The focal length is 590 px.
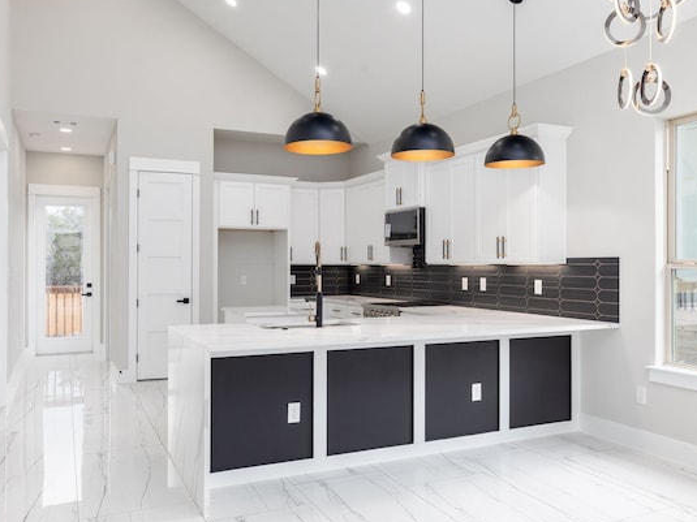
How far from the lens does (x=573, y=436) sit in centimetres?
448

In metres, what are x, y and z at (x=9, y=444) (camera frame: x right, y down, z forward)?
(-2.45, 1.33, 4.24)

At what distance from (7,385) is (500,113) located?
5338mm

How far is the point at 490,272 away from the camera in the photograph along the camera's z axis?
556cm

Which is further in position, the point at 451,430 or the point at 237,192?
the point at 237,192

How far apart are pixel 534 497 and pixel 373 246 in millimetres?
3938

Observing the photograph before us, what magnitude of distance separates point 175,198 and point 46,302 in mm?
3117

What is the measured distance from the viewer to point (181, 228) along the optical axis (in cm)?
662

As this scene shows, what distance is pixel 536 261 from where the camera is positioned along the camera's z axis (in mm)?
4603

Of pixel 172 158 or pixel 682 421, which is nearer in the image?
pixel 682 421

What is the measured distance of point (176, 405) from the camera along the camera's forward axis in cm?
378

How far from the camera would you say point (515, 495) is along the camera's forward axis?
11.0 feet

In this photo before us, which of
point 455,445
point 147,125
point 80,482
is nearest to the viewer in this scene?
point 80,482

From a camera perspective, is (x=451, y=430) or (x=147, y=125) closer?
(x=451, y=430)

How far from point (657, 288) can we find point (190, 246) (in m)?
4.68

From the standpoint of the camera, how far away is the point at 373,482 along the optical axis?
11.6 feet

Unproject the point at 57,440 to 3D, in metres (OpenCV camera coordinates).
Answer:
(-2.13, 1.32, 4.32)

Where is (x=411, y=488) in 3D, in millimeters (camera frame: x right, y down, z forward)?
(361, 1319, 3433)

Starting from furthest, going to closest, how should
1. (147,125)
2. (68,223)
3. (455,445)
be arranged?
(68,223) > (147,125) > (455,445)

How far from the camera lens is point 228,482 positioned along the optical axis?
3.44 meters

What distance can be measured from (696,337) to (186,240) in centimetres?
497

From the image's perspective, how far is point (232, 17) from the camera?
249 inches

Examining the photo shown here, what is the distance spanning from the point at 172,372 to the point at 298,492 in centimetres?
116
